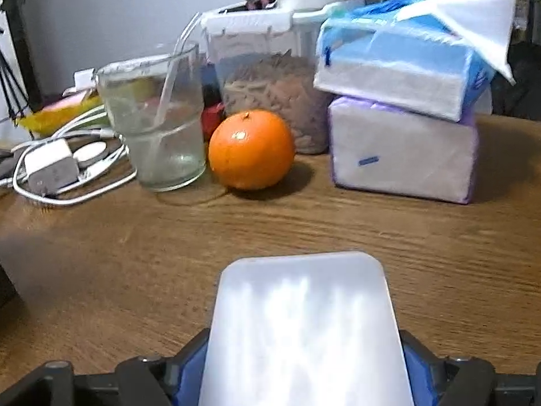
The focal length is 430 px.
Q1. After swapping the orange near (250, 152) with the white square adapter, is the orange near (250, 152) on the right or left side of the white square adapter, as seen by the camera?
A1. Left

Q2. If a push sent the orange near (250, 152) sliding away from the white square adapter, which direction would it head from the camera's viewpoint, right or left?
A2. Right

